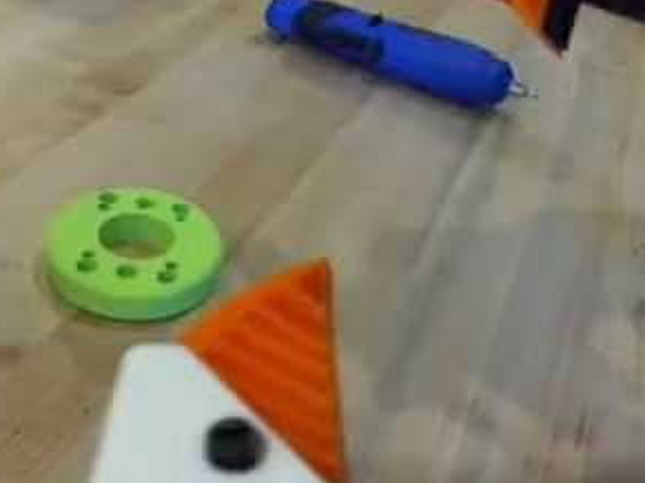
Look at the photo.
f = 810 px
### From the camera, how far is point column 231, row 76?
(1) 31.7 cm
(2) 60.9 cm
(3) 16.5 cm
2

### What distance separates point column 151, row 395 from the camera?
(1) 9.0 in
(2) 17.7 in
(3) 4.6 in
3

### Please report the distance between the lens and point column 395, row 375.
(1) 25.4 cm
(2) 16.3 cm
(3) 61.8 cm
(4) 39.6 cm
4

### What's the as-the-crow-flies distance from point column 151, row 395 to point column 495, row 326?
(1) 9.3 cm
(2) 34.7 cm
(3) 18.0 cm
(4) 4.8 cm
2

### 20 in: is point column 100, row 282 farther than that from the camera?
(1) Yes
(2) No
2

